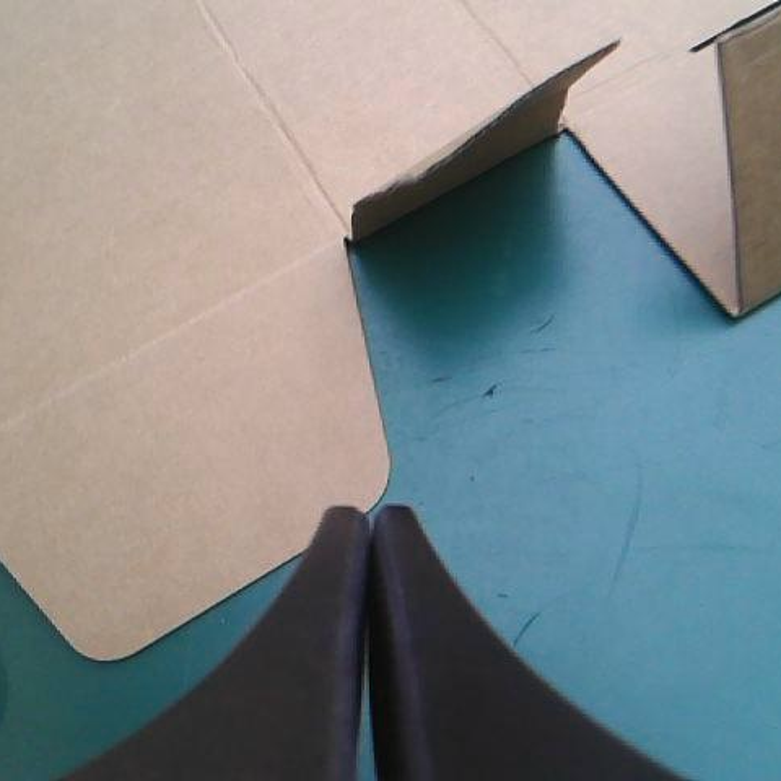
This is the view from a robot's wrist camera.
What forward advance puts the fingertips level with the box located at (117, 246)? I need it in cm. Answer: 22.4 centimetres
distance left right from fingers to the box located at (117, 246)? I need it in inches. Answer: Left 4.0 inches
